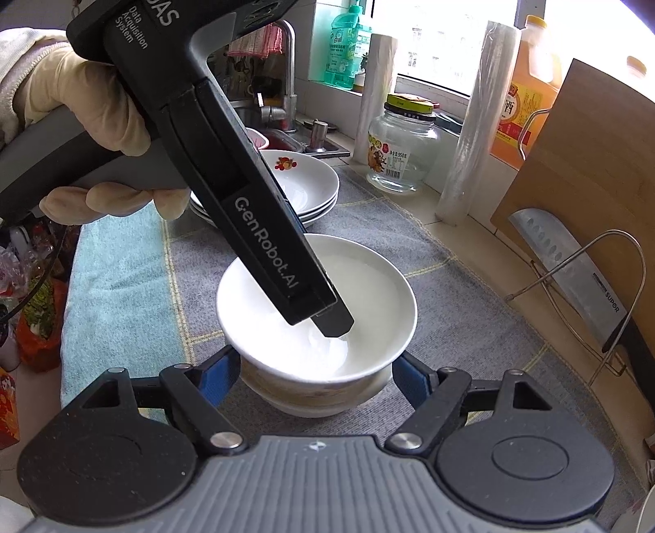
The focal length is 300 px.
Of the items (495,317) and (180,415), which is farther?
(495,317)

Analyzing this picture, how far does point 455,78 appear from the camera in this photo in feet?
1.668

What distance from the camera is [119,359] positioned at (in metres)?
0.206

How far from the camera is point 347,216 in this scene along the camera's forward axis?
385 mm

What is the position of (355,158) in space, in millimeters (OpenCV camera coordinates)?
(73, -230, 543)

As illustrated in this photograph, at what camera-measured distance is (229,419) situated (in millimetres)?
187

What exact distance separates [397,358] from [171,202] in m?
0.126

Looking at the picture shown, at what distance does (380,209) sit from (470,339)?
222mm

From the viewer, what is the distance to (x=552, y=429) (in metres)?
0.047

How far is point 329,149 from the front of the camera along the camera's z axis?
0.590 m

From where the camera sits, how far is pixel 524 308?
0.291 m

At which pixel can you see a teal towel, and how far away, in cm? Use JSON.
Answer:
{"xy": [119, 279], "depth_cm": 26.8}

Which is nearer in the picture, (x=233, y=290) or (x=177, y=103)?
(x=177, y=103)

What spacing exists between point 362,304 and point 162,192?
0.409ft

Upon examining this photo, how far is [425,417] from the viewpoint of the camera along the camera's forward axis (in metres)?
0.066

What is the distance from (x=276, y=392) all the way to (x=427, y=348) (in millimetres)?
161

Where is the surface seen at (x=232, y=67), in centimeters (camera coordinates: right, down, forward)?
(-33.4, -83.9, 95.4)

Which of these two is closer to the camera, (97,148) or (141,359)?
(97,148)
